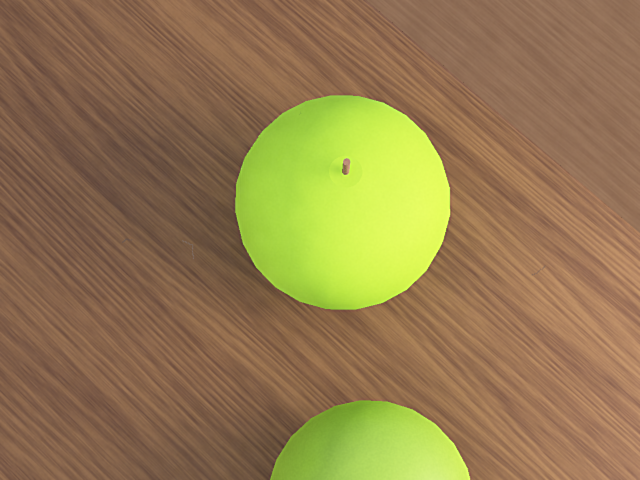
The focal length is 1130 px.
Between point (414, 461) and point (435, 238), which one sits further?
point (435, 238)

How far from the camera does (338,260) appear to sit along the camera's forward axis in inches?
15.08

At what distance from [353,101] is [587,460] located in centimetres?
16.3

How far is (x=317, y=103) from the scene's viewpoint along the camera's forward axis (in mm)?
401

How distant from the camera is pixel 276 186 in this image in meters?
0.385

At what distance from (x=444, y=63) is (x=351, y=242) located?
775 mm

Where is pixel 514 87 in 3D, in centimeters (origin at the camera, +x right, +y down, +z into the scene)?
(19.3, -15.1, 112.0)

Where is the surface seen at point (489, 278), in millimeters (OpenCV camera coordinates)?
(67, 15, 446)

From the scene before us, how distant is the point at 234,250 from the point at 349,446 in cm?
11.1

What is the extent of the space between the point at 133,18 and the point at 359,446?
8.38 inches

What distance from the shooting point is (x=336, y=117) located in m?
0.391

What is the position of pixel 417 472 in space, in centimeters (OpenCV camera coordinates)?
(3.1, 7.5, 36.4)

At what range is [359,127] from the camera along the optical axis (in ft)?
1.273

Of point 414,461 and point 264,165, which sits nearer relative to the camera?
point 414,461

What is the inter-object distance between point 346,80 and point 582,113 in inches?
27.37

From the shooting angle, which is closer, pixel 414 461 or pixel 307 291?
pixel 414 461

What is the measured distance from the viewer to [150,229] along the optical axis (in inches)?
17.70

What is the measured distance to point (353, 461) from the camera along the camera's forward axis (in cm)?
36.4

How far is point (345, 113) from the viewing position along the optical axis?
1.287 ft

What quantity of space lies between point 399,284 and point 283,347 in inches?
2.48

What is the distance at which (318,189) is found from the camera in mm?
380
